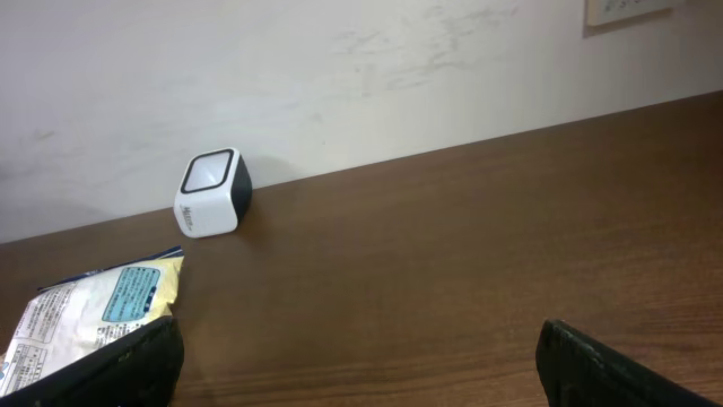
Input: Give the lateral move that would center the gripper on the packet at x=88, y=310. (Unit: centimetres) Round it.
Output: Left 25 cm.
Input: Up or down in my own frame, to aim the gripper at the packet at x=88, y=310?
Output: Down.
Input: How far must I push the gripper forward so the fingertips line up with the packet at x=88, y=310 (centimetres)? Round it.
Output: Approx. 19 cm.
